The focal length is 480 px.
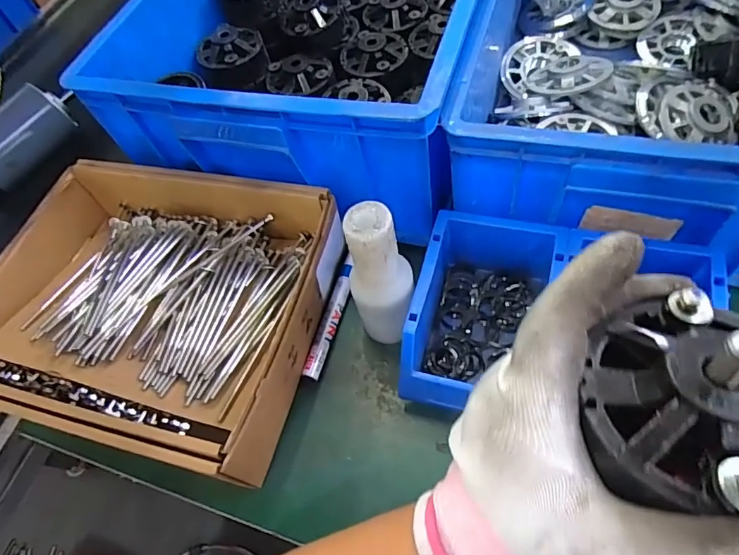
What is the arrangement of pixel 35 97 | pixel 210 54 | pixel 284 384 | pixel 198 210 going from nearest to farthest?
1. pixel 284 384
2. pixel 198 210
3. pixel 210 54
4. pixel 35 97

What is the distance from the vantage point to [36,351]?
0.422 m

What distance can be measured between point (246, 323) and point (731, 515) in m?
0.350

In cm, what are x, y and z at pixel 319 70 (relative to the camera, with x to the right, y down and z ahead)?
(-5.8, -23.9, 55.8)

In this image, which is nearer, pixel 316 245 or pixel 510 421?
pixel 510 421

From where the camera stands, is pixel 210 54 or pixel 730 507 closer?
pixel 730 507

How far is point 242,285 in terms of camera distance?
1.453ft

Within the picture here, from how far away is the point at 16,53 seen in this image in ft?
2.801

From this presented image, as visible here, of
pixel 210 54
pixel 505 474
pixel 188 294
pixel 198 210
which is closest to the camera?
pixel 505 474

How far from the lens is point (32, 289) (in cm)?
49.0

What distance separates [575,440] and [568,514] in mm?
23

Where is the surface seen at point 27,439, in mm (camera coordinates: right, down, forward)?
(-333, 158, 464)

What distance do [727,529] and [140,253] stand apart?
19.07 inches

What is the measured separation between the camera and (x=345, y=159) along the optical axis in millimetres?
404

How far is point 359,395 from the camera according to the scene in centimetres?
41.3

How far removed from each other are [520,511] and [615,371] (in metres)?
0.058

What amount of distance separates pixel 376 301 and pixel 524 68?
0.336 m

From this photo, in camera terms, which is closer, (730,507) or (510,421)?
(730,507)

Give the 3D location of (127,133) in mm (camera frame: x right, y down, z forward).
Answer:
(-246, -146, 487)

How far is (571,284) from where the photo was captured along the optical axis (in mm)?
171

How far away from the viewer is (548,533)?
0.504ft

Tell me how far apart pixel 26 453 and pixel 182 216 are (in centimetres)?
27.9

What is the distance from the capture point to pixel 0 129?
25.31 inches
